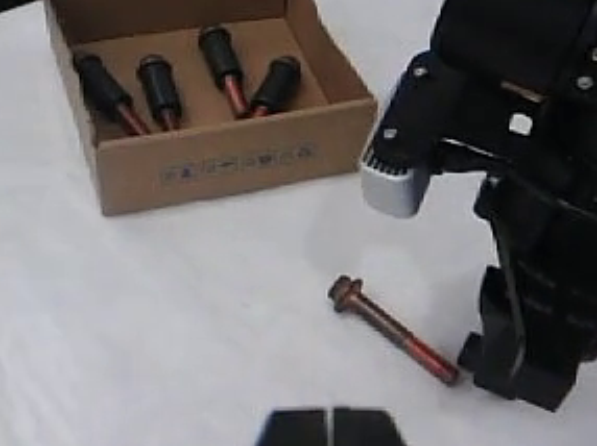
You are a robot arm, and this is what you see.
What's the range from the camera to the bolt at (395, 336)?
489 millimeters

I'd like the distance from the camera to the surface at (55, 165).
549 millimeters

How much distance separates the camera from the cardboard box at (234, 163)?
532 millimeters

